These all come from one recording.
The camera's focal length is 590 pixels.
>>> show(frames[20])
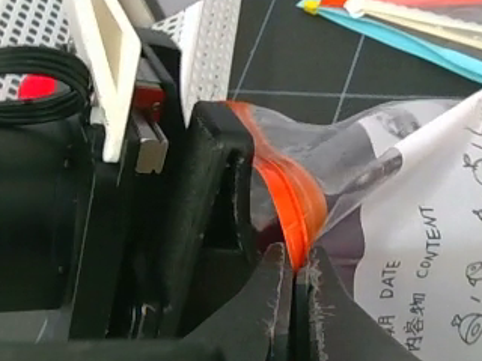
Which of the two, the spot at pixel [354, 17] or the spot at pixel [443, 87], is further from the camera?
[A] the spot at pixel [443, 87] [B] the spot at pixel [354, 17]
B
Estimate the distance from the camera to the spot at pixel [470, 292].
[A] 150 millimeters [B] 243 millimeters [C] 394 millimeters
A
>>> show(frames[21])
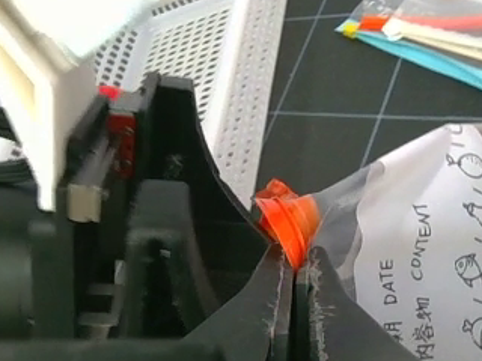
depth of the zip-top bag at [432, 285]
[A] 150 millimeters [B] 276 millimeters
A
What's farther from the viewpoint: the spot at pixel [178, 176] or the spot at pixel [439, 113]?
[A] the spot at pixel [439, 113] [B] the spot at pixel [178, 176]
A
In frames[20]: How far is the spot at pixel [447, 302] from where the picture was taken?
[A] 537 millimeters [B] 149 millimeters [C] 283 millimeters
B
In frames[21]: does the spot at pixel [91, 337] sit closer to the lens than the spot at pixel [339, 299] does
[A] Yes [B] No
B
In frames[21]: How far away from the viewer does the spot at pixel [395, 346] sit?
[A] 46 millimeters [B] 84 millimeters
B
